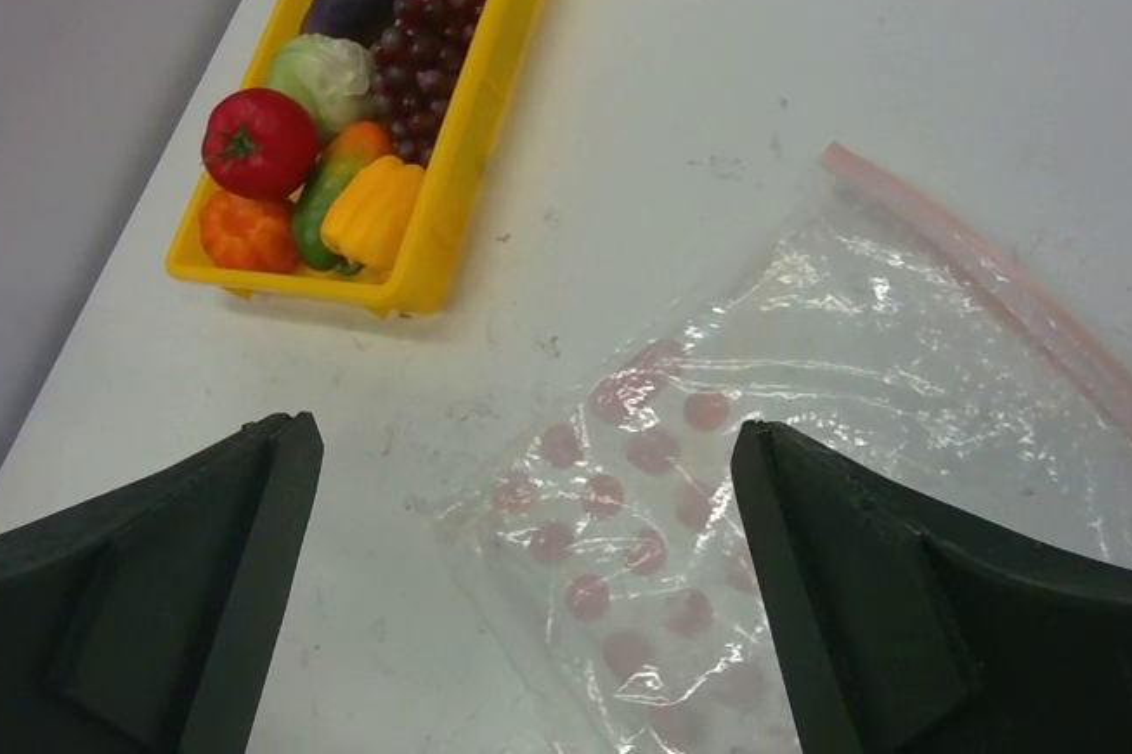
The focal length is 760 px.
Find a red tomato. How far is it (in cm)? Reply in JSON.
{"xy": [260, 143], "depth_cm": 52.8}
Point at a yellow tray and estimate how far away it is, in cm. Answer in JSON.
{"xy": [413, 290], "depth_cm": 50.1}
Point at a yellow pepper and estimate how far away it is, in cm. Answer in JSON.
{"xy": [363, 229], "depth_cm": 50.7}
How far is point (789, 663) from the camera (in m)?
0.120
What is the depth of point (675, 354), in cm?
45.1
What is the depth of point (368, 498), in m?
0.509
